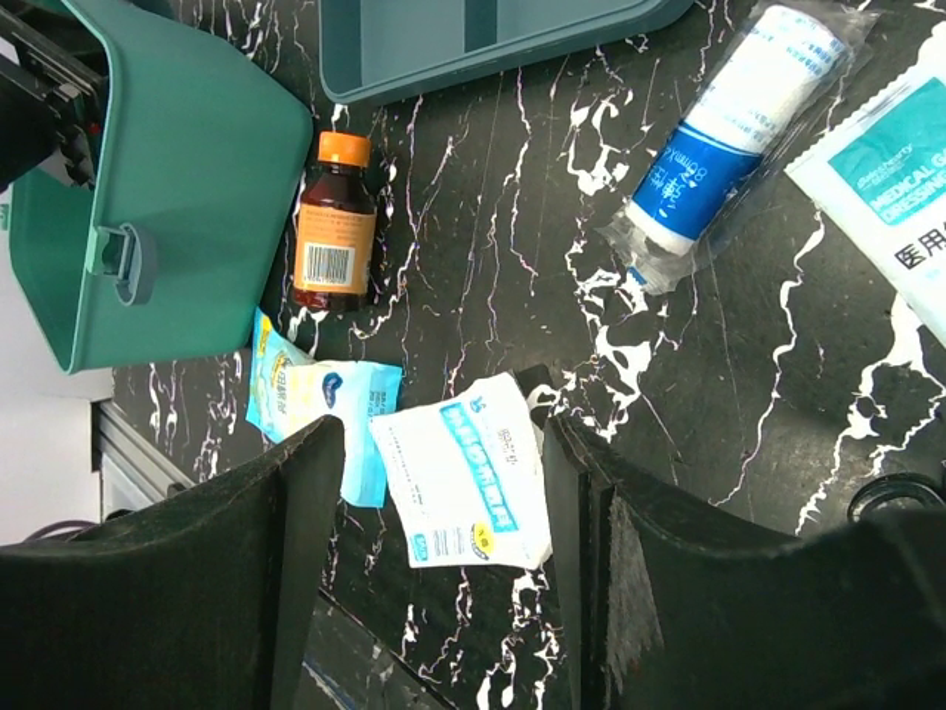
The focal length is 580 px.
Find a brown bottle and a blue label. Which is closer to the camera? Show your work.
Brown bottle: at (336, 210), depth ≈ 32.1 cm
Blue label: at (688, 184), depth ≈ 20.5 cm
Compare the depths: 20.5 < 32.1
Closer: blue label
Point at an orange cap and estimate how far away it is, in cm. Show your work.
Location: (346, 148)
Opposite edges: (320, 145), (368, 153)
Apparent size = √((368 − 320)² + (153 − 145)²) = 49 px
Actual size ≈ 2.7 cm
Depth = focal length × actual size ÷ apparent size = 580 × 2.7 ÷ 49 = 32.0 cm
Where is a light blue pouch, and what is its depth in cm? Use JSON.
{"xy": [293, 391], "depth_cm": 38.2}
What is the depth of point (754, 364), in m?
0.225
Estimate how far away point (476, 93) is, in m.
0.297
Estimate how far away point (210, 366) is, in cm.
51.1
